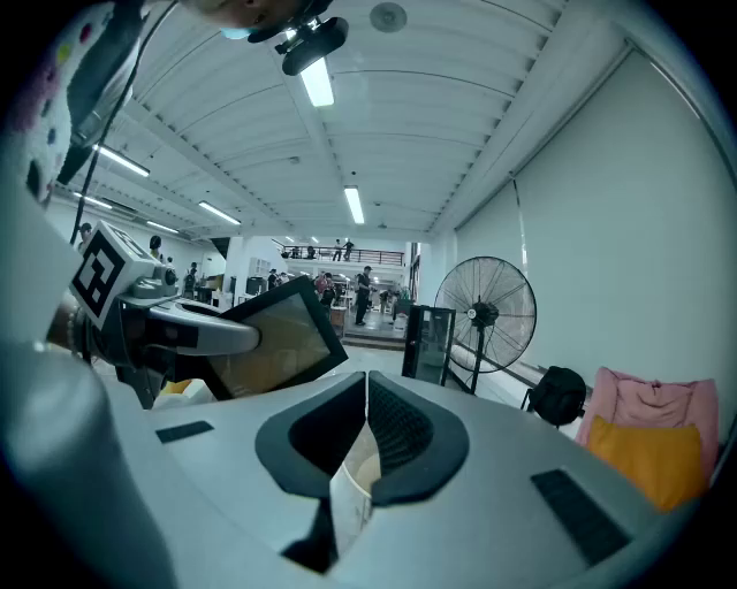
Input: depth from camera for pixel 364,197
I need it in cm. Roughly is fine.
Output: 308cm
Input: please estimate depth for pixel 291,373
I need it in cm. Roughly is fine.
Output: 17cm
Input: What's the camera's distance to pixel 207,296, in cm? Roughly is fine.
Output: 428cm
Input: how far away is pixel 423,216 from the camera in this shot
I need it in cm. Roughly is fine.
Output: 359cm
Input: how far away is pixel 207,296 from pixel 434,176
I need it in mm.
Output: 6561mm
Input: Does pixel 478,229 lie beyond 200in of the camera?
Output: no
